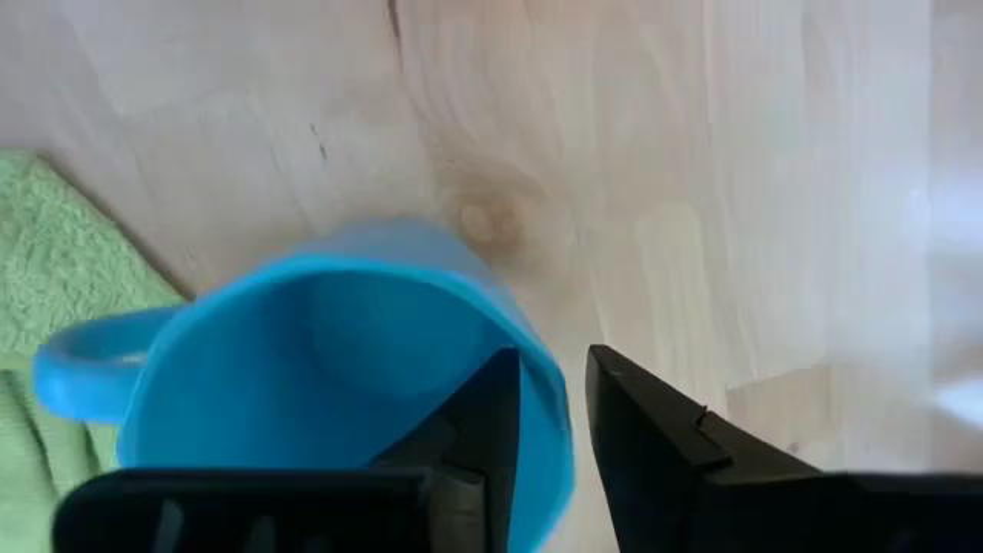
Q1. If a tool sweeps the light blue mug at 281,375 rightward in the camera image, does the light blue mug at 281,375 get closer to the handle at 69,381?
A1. No

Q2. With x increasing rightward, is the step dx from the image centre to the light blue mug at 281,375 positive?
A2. No

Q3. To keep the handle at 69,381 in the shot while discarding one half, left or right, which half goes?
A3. Right

